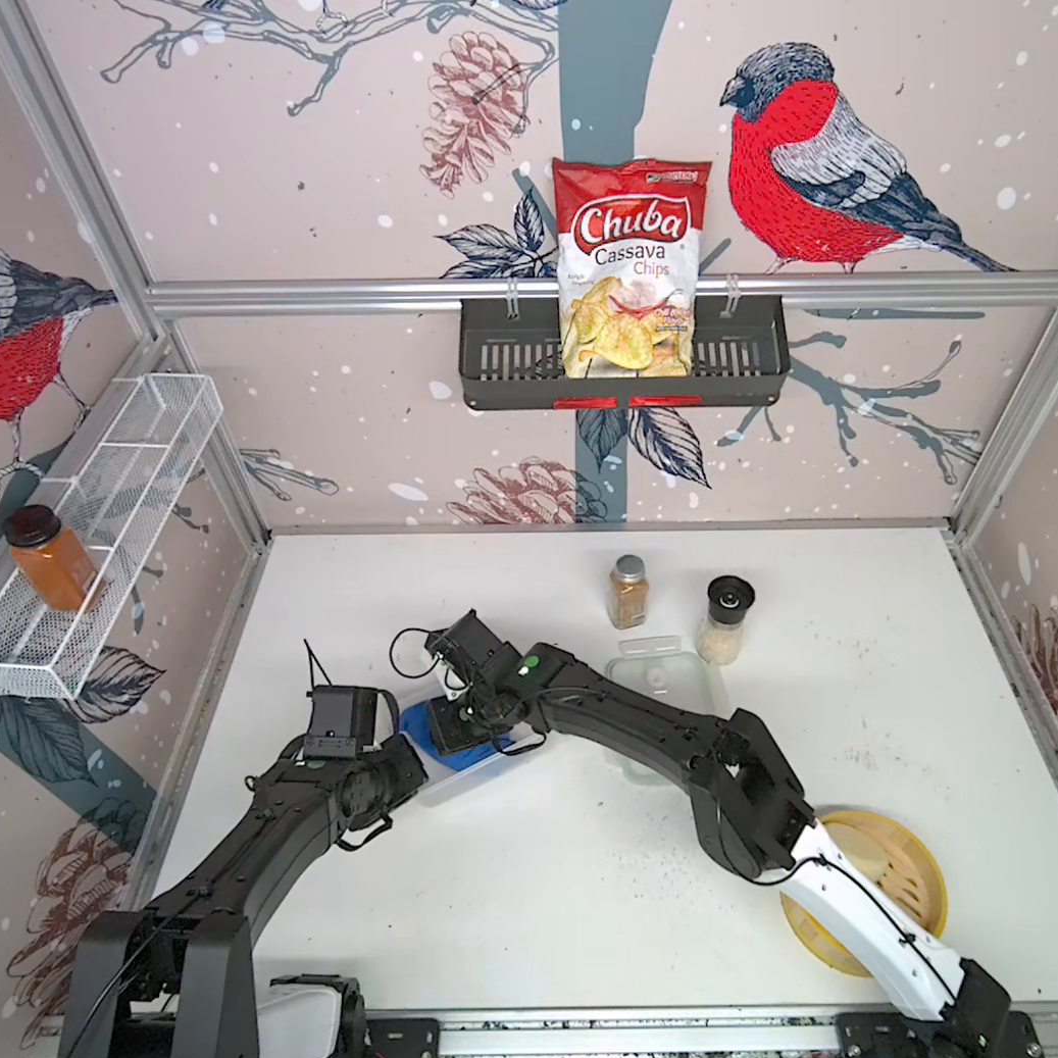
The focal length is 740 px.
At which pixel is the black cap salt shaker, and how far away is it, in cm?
(729, 598), 98.8 cm
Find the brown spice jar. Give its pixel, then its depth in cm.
(628, 589), 104.0 cm
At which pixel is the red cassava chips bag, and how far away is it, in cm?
(628, 233), 86.5 cm
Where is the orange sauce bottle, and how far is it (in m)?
(48, 558), 0.673 m
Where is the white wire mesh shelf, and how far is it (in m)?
(115, 486), 0.853 m
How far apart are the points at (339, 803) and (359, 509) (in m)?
0.715
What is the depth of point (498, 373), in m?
0.946
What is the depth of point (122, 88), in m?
0.787
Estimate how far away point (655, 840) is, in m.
0.898
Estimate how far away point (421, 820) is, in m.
0.911
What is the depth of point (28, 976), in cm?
75.8
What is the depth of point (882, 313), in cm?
101.9
